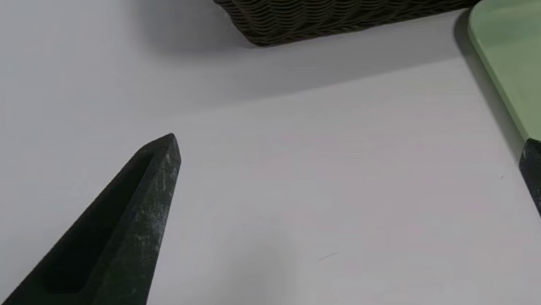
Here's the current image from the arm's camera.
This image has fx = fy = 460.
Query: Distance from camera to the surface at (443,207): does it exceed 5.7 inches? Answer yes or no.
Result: Yes
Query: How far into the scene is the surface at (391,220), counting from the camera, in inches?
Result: 11.2 inches, roughly.
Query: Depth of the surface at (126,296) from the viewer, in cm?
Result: Roughly 8.5 centimetres.
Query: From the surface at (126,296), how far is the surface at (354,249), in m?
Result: It comes to 0.212 metres.
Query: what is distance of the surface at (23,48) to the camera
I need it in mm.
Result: The depth is 407 millimetres.
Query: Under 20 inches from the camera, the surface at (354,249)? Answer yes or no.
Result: Yes
